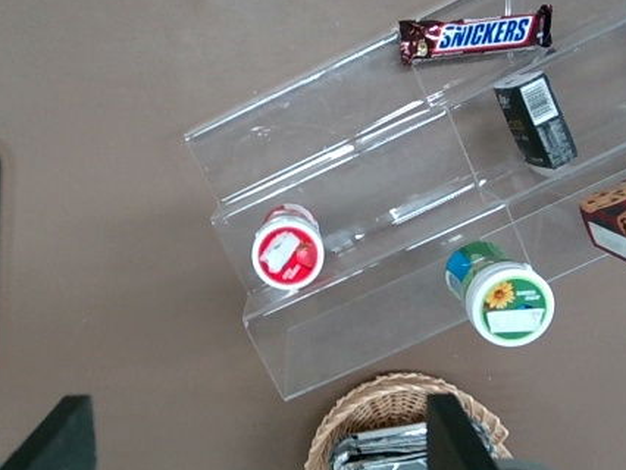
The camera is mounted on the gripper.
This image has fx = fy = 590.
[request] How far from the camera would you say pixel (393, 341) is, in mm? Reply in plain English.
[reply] From where the picture was taken, pixel (393, 341) is about 523 millimeters away.
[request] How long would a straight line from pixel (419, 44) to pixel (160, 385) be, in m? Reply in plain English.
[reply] The distance separating pixel (419, 44) and pixel (160, 385) is roughly 0.43 meters.
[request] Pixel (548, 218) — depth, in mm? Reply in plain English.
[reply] The estimated depth of pixel (548, 218) from the camera is 523 millimeters.
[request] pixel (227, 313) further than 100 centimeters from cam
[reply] No
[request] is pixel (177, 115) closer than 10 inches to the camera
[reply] No
